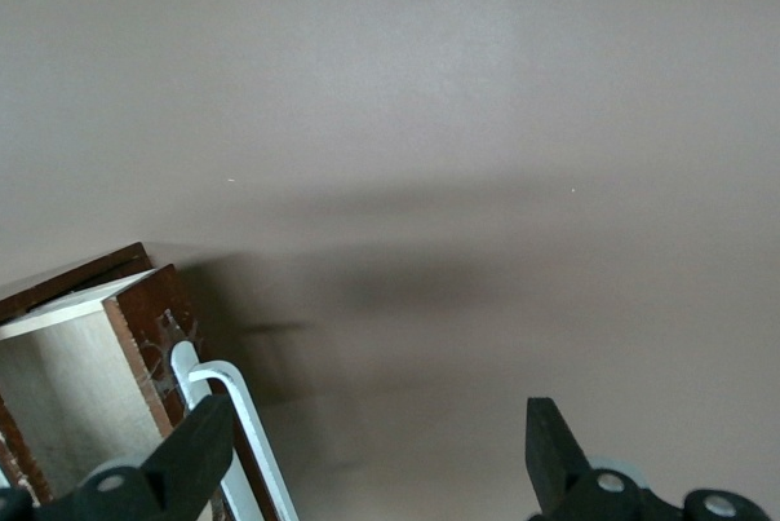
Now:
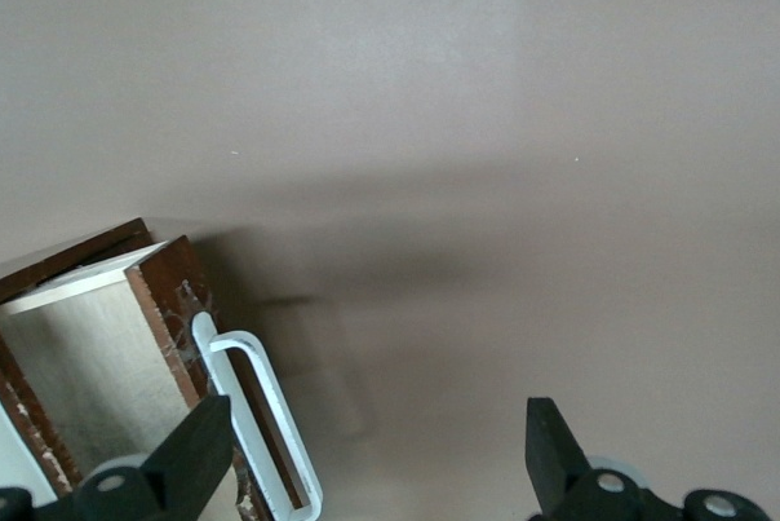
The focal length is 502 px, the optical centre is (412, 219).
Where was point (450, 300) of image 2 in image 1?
[443, 331]
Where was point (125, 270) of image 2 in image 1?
[103, 301]
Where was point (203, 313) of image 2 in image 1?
[184, 342]
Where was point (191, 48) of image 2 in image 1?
[190, 78]
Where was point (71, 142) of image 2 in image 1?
[76, 168]
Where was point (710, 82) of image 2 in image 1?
[714, 113]
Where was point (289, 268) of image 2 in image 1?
[283, 294]
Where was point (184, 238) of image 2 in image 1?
[170, 267]
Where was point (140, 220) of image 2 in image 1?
[139, 244]
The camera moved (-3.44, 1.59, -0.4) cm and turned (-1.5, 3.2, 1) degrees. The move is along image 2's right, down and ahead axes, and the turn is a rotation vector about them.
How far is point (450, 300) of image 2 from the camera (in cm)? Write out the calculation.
Same point in image 1: (443, 331)
Lens distortion: small
Without the rotation = (443, 331) rotated by (1.5, -3.2, -1) degrees = (417, 317)
Parallax in x = 417 - 450 = -33 px
Pixels from centre = 417 - 412 = 5 px
Depth = (focal length * move right - pixels from centre * move ahead) / parallax = (502 * (-3.44) - 5 * (-0.4)) / (-33) = (-1726.88 - (-2)) / (-33) = -1724.88 / (-33) = 52.3 cm
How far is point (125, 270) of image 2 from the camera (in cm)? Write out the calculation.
Same point in image 1: (103, 301)
Lens distortion: small
Without the rotation = (103, 301) rotated by (1.5, -3.2, -1) degrees = (66, 296)
Parallax in x = 66 - 125 = -59 px
Pixels from centre = 66 - 412 = -346 px
Depth = (focal length * move right - pixels from centre * move ahead) / parallax = (502 * (-3.44) - (-346) * (-0.4)) / (-59) = (-1726.88 - 138.4) / (-59) = -1865.28 / (-59) = 31.6 cm
